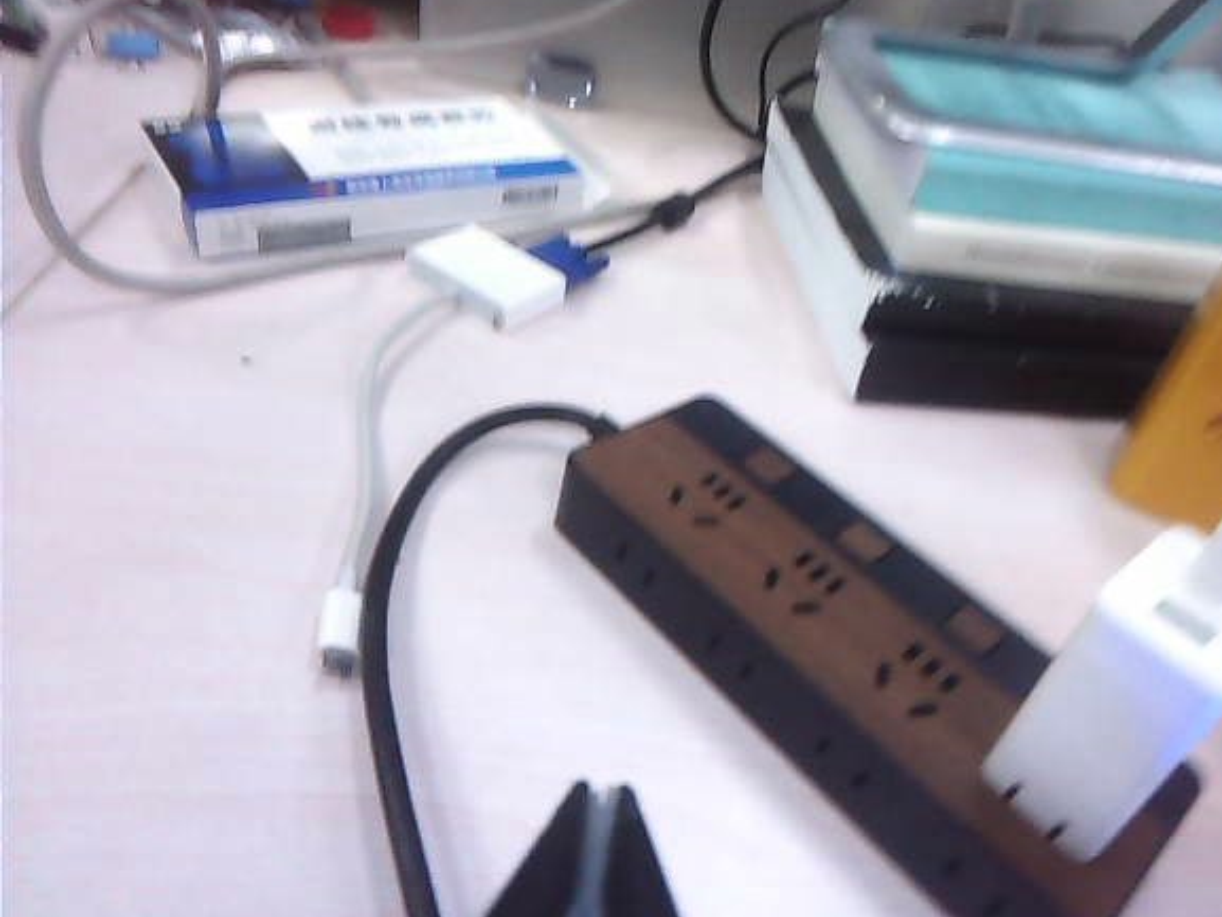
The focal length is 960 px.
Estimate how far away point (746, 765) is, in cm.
27.3
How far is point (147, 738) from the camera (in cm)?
24.9
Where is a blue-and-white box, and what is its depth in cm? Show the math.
Position in the image: (371, 162)
Edges: (172, 188), (584, 160)
Size in the image = sqrt((584 - 172)^2 + (188 - 160)^2) = 413 px
Physical size ≈ 19.7 cm
Distance from the camera = focal length * physical size / size in the image = 960 * 19.7 / 413 = 45.8 cm
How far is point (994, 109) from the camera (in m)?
0.46
